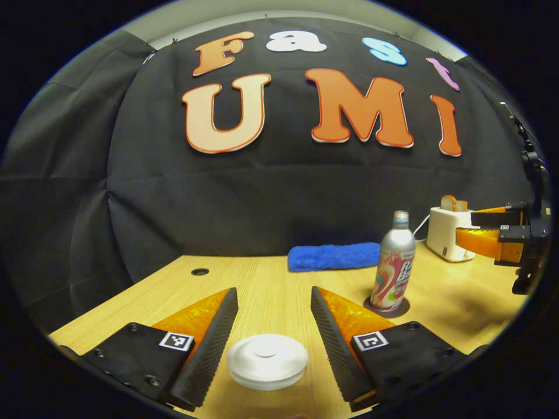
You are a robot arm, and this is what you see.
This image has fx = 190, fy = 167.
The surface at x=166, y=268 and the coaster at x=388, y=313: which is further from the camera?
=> the surface at x=166, y=268
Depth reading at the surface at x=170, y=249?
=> approx. 584 millimetres
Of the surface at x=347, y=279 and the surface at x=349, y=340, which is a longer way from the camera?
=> the surface at x=347, y=279
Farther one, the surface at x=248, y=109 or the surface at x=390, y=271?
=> the surface at x=248, y=109
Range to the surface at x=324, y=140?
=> approx. 506 millimetres
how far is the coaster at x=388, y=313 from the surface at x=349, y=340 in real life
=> approx. 273 millimetres
